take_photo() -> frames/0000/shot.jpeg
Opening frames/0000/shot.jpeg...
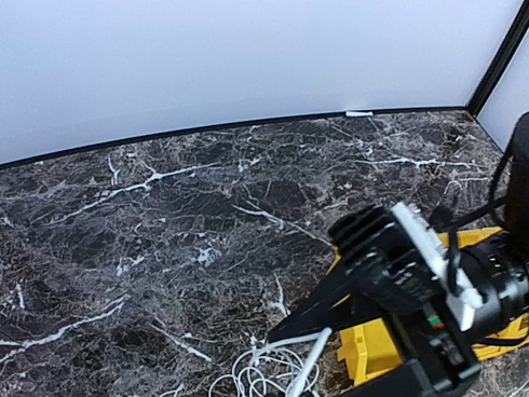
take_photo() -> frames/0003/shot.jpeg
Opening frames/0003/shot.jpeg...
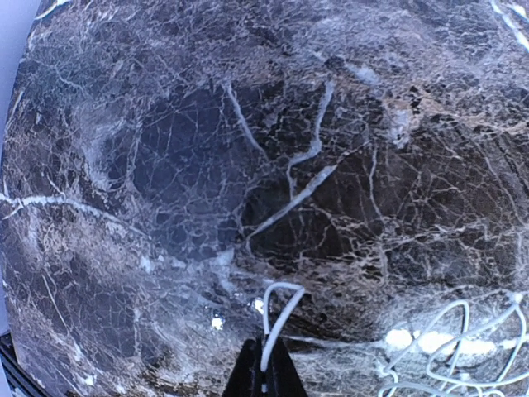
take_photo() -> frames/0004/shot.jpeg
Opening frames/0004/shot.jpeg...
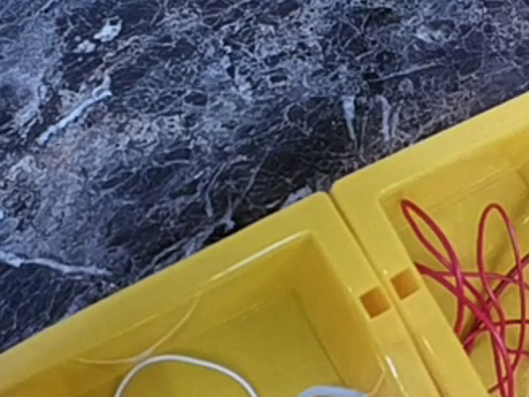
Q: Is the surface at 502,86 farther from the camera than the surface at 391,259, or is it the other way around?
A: the surface at 502,86
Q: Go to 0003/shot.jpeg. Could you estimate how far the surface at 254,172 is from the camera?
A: 11.6 centimetres
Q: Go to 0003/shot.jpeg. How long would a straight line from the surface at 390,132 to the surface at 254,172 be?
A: 5.7 centimetres
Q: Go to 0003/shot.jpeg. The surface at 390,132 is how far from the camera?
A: 10.0 centimetres
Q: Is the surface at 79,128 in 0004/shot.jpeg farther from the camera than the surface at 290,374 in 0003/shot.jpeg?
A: yes
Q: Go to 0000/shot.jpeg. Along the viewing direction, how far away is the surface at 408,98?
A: 78.7 centimetres
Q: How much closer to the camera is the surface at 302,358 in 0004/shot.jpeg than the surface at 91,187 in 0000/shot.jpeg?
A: 32.9 centimetres
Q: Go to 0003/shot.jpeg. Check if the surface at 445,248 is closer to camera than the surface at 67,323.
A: yes
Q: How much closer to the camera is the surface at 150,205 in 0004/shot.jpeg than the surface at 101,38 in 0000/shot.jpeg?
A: 23.9 centimetres
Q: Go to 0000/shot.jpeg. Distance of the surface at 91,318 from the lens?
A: 41.3 centimetres
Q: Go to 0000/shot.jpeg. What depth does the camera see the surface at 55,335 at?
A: 39.1 centimetres
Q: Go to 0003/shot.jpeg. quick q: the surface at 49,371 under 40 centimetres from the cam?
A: yes
